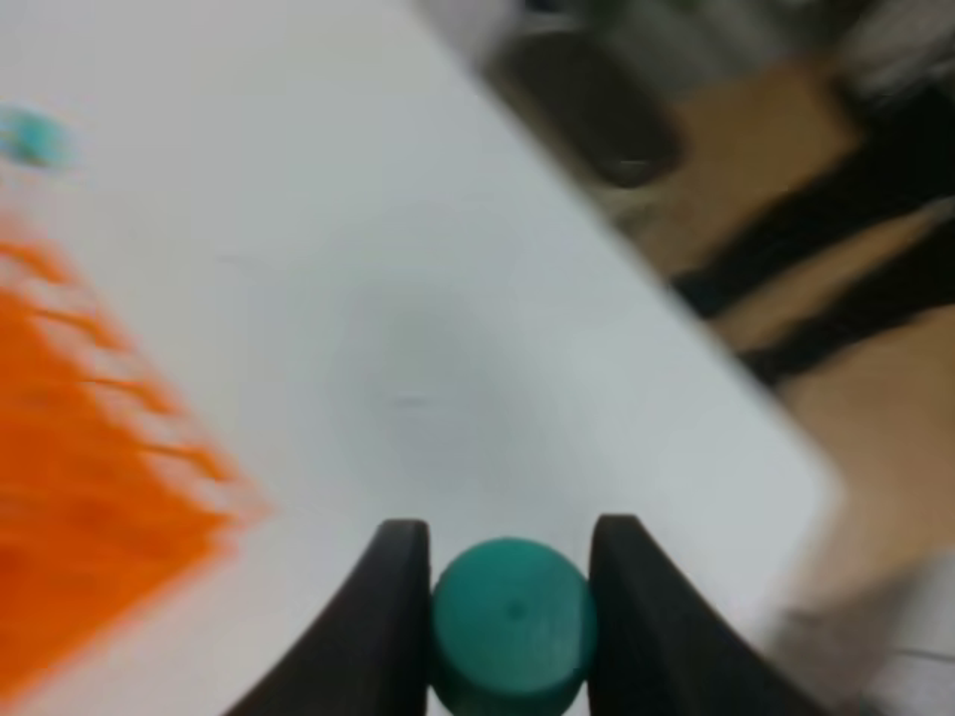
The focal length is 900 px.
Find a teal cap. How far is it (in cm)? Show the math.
Position in the image: (512, 604)
Opposite edges: (433, 627), (596, 627)
Size in pixels = 596 - 433 = 163 px
Physical size ≈ 1.9 cm
Distance = focal length × physical size / size in pixels = 900 × 1.9 / 163 = 10.5 cm
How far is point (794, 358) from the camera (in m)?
1.716
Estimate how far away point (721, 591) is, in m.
0.598
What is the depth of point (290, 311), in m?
0.548
